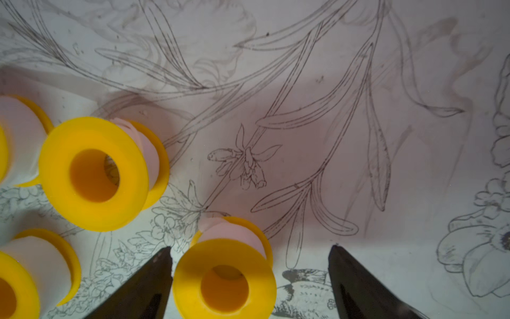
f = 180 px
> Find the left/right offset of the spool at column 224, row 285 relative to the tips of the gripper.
Left 0.016 m.
